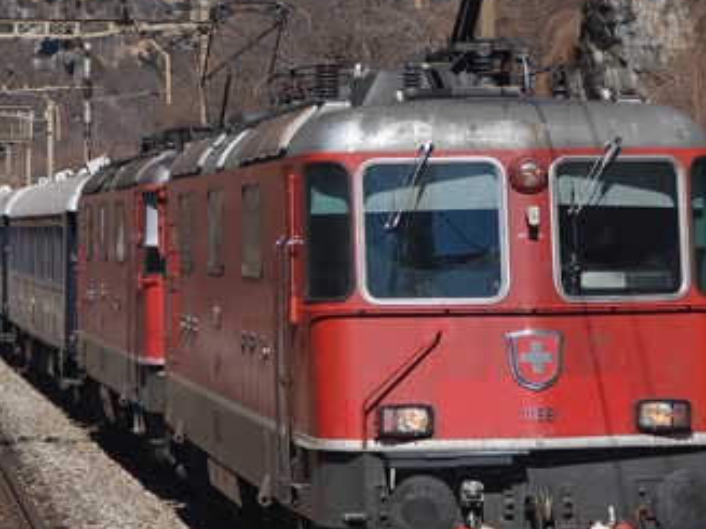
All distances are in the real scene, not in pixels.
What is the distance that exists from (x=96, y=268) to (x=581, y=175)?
10756mm

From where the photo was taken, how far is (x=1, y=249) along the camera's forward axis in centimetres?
3219

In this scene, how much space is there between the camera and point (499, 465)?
922 centimetres

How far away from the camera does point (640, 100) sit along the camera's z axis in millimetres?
10174

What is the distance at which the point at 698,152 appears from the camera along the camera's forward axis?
32.0 feet

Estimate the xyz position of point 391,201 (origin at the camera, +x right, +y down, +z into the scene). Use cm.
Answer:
(21, -35, 942)

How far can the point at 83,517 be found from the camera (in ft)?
49.7

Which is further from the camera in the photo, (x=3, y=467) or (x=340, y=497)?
(x=3, y=467)

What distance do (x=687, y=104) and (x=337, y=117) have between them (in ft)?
133

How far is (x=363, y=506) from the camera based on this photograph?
915 centimetres

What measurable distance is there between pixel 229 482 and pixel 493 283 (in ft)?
12.2

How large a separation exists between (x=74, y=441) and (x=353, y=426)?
11.8m

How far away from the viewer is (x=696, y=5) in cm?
5247

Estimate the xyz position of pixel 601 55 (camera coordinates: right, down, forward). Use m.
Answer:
(7.86, -6.65, 54.72)

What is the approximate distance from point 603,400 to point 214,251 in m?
3.90

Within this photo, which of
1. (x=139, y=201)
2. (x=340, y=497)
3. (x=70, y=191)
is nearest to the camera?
(x=340, y=497)

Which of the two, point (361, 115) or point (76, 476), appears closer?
point (361, 115)

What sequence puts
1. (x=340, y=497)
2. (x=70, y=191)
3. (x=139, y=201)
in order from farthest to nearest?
1. (x=70, y=191)
2. (x=139, y=201)
3. (x=340, y=497)

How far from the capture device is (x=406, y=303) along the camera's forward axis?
368 inches

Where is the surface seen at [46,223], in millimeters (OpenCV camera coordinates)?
(-4684, -632, 25622)

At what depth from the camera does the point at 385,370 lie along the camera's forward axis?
9269mm

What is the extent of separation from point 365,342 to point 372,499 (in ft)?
2.81

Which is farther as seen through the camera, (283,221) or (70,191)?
(70,191)
